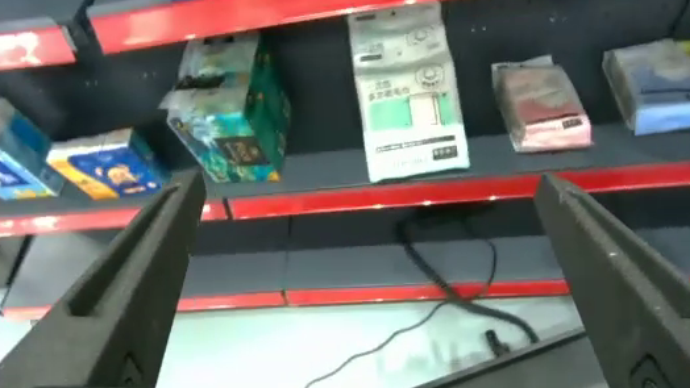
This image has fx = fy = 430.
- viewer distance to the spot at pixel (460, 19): 781 mm
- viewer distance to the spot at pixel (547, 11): 765 mm
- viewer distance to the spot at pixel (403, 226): 1064 mm
